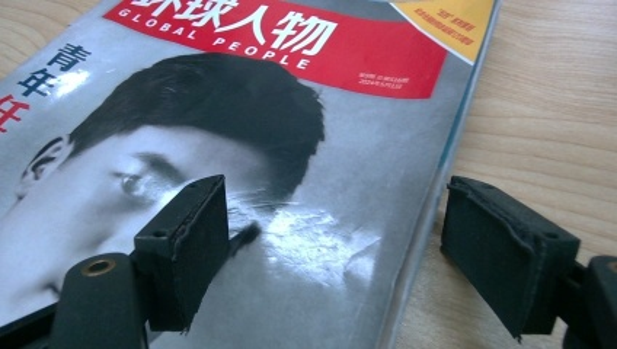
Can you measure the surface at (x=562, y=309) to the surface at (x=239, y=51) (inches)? 6.1 inches
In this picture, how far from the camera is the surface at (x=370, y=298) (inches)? 3.1 inches
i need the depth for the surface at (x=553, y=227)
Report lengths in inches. 2.4 inches
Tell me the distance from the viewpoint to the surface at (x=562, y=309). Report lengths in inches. 2.3 inches
